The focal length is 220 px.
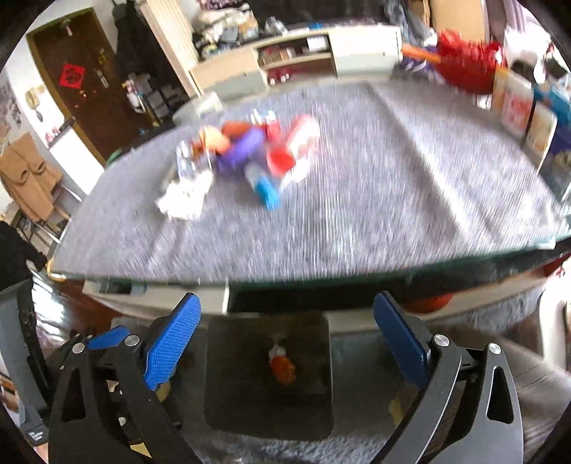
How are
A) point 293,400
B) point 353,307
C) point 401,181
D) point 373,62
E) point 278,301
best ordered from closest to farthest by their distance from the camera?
point 401,181, point 293,400, point 353,307, point 278,301, point 373,62

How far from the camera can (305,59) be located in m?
1.156

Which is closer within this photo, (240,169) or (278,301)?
(240,169)

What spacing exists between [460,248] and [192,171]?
0.968 ft

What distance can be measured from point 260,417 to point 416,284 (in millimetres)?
309

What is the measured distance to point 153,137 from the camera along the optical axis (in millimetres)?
519

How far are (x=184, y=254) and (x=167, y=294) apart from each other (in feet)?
0.792

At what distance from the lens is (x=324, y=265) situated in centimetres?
16.1

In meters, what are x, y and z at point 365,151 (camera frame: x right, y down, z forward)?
(0.091, -0.093, 0.223)

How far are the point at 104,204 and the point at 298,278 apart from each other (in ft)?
1.568

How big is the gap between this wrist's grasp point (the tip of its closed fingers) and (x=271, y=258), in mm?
53

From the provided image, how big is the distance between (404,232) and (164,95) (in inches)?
92.17

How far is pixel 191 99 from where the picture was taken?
4.296ft

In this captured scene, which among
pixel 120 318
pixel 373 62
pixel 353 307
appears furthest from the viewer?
pixel 373 62

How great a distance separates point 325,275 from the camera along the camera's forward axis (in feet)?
0.516

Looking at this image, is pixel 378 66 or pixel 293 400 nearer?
pixel 293 400

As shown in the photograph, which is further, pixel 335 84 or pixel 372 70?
pixel 372 70

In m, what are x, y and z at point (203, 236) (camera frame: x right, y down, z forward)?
(-0.083, 0.002, 0.213)

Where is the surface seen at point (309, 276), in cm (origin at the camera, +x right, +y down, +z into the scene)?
(1.9, 3.1, 16.0)

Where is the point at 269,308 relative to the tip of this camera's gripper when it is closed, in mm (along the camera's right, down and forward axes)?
(-25, 80, 203)

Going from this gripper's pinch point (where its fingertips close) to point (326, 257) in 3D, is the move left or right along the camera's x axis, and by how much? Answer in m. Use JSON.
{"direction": "right", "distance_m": 0.031}

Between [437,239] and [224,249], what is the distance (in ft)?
0.606

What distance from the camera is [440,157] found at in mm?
189

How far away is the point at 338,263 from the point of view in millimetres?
159

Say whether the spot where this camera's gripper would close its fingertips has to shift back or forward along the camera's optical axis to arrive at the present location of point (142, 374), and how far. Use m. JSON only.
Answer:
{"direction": "back", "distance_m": 0.079}

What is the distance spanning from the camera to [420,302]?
32.5 cm

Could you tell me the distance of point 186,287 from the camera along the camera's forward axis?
193 millimetres
